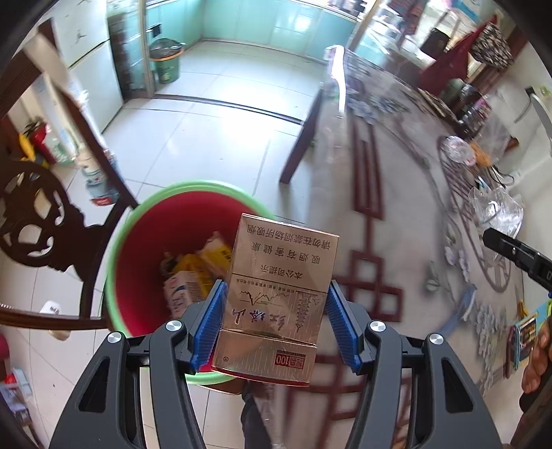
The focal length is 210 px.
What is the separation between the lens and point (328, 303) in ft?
0.353

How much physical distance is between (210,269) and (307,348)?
0.305m

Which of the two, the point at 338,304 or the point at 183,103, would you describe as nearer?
the point at 338,304

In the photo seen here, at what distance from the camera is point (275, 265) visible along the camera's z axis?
0.362 feet

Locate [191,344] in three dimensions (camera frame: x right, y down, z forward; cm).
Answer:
(-3.2, 4.1, 6.6)

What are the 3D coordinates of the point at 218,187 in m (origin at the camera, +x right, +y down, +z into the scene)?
(-0.074, -0.058, 0.263)

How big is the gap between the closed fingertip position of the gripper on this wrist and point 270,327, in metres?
0.031

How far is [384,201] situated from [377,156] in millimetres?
73

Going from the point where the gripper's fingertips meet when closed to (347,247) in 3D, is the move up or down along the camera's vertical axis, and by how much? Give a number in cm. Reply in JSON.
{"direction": "up", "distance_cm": 2.1}

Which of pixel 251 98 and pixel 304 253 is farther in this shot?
pixel 251 98

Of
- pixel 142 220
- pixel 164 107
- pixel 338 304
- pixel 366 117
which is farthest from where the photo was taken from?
pixel 164 107

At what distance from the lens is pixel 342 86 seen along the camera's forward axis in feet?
1.056

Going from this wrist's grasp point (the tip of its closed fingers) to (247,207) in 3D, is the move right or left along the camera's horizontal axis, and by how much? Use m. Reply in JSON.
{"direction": "left", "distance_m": 0.036}

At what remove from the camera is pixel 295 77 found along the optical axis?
5.154 feet

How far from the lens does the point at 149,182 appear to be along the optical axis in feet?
3.087

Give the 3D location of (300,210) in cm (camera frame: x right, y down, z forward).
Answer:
(12.3, -11.2, 107.0)

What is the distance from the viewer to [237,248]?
11.0 cm

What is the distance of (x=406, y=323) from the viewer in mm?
182

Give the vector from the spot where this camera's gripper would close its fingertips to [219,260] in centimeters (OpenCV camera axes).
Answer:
(-9.7, 1.4, 22.1)

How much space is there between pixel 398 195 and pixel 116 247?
373 mm

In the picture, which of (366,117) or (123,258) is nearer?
(123,258)

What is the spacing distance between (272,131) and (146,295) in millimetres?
1212

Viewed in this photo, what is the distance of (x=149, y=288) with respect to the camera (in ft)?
0.987

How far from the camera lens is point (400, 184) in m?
0.250

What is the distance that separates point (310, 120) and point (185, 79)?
1.368 meters

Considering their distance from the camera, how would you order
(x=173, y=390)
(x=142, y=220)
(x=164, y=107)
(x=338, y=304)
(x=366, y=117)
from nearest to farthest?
1. (x=173, y=390)
2. (x=338, y=304)
3. (x=142, y=220)
4. (x=366, y=117)
5. (x=164, y=107)

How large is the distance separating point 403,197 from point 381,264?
0.109 m
